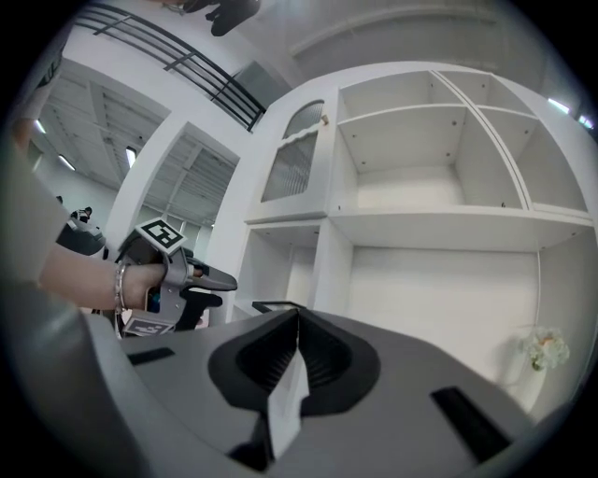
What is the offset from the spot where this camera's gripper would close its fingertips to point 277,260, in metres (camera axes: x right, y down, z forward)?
(-0.084, 0.030, 0.436)

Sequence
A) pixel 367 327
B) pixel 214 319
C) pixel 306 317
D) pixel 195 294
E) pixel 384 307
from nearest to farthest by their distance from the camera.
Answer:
pixel 367 327 < pixel 306 317 < pixel 195 294 < pixel 384 307 < pixel 214 319

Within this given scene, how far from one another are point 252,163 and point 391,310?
148.6 cm

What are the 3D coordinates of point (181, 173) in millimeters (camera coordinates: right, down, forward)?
(-2309, -1270, 2087)

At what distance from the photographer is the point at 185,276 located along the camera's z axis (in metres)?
0.15

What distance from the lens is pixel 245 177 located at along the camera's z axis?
1.23m

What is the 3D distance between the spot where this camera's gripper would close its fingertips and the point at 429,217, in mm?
254

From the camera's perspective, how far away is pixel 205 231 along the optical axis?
18.438 feet

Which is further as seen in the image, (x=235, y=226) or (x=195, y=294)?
(x=235, y=226)

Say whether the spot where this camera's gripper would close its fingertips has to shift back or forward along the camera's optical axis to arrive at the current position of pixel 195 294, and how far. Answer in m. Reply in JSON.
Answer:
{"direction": "forward", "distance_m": 0.097}

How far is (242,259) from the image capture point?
0.41m

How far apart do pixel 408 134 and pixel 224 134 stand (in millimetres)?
1935

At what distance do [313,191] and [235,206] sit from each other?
1.02 meters

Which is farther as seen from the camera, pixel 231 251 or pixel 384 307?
pixel 231 251

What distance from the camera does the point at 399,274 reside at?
1.207 feet

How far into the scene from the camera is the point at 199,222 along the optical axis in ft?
14.92

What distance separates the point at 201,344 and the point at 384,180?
0.62m

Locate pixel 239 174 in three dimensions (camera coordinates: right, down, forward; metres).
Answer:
(-0.659, -0.693, 1.357)

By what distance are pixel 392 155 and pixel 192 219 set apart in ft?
19.33

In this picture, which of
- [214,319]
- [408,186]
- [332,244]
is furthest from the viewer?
[214,319]

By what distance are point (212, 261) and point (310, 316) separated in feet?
4.22

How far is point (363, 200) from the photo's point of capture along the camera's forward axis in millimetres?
497

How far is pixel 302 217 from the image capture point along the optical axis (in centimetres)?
31.6

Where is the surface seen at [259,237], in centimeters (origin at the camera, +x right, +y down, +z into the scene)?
(-14.3, -0.4, 46.6)

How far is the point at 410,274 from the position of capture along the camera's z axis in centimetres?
34.9

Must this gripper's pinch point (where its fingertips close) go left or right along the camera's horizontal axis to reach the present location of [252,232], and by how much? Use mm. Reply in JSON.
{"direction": "left", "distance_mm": 151}

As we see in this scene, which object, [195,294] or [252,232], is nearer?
[195,294]
